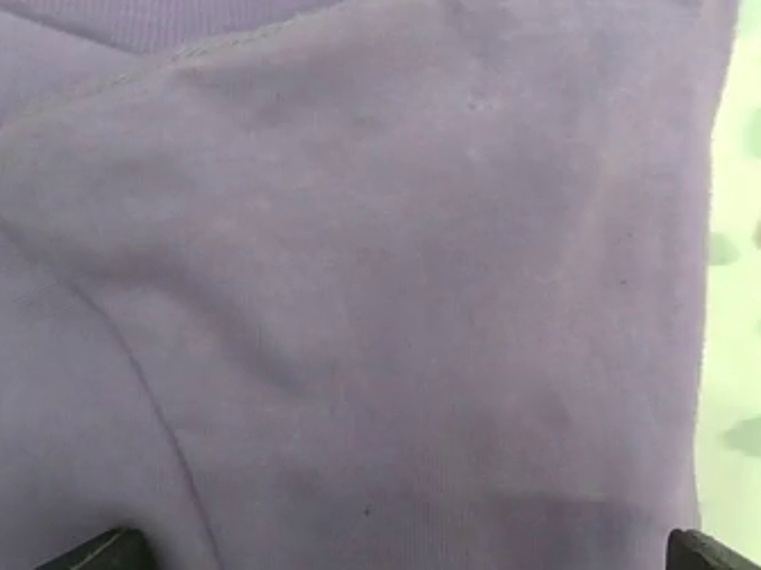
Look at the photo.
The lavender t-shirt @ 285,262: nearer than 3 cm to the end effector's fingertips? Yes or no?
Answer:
no
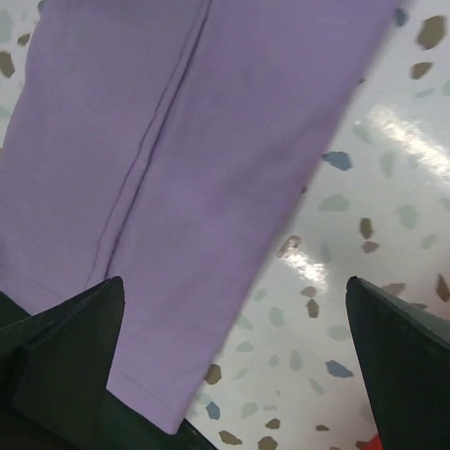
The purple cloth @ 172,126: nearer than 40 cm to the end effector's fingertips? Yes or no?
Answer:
yes
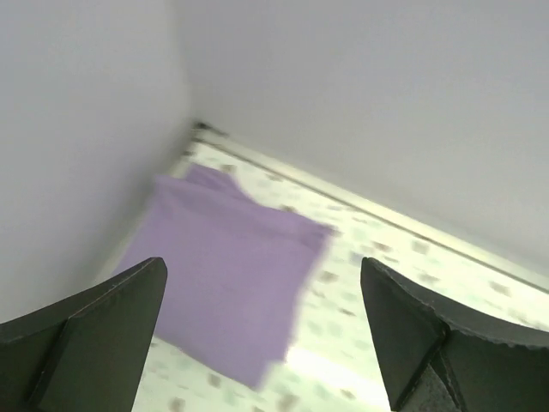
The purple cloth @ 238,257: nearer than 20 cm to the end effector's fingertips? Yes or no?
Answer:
no
